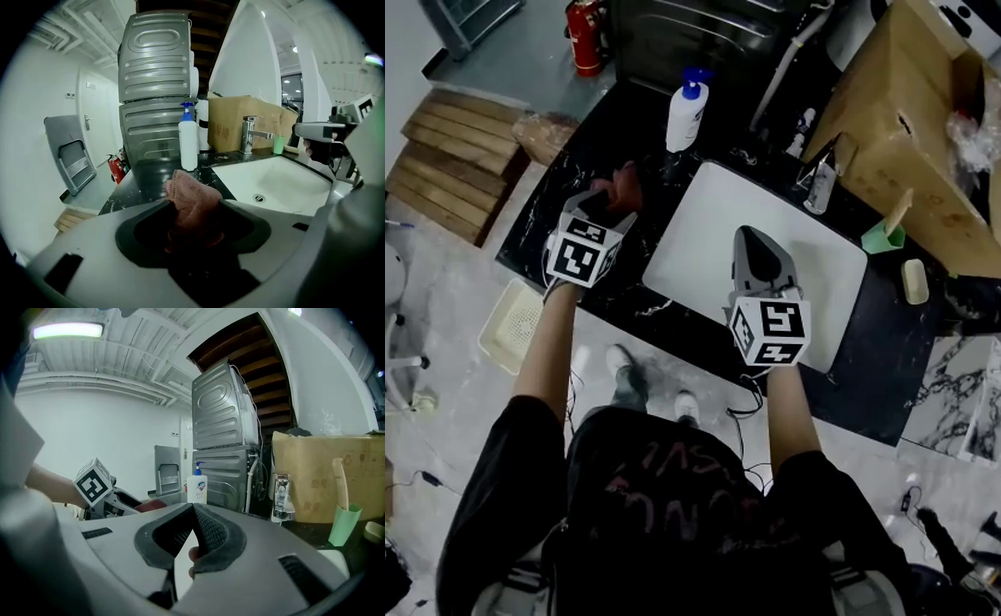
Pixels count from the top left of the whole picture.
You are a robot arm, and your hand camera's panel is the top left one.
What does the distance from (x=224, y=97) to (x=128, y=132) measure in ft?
2.222

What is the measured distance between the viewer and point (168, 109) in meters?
0.533

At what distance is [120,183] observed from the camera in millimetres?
220

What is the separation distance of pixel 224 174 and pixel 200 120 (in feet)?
3.667

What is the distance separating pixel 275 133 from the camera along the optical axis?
0.376 m

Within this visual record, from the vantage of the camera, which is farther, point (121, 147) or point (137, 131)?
point (121, 147)

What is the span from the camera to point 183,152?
0.855 ft

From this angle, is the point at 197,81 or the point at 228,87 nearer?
the point at 197,81

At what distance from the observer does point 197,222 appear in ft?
0.276

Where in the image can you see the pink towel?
[193,199]

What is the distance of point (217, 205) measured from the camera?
91mm

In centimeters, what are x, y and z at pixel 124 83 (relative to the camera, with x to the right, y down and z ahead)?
(-44.1, -45.7, 39.5)

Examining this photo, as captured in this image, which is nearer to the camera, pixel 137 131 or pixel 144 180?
pixel 144 180

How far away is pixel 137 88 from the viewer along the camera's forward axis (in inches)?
17.18

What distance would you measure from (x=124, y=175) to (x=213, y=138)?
996mm

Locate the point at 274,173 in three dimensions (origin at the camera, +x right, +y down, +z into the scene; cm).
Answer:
(28.4, 6.4, 25.7)

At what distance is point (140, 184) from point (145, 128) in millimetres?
450

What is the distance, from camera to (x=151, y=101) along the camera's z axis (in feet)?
1.614
